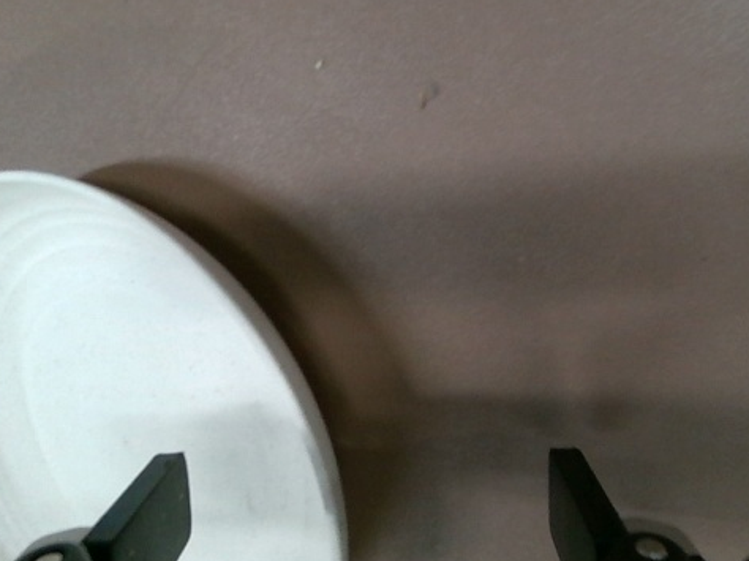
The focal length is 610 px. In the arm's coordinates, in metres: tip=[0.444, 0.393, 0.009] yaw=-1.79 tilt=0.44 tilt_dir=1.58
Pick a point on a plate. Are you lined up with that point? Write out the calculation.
Plate: at (78, 340)
Going straight down, the gripper lands at: (389, 440)
Error right in the image ≈ -0.122 m
Error up in the image ≈ 0.014 m
Image right, in the arm's axes = (cos(yaw), sin(yaw)) = (cos(-1.79), sin(-1.79)) = (-0.217, -0.976)
Image up, in the arm's axes = (-sin(yaw), cos(yaw)) = (0.976, -0.217)
Move = error right × image right + error up × image up = -0.122 × (-0.217, -0.976) + 0.014 × (0.976, -0.217) = (0.040, 0.116) m
Target = tip + move = (0.444, 0.393) + (0.040, 0.116) = (0.484, 0.509) m
Length of the move = √(0.040² + 0.116²) = 0.123 m
Lined up (within 0.02 m)? 0.123 ≥ 0.02, so no
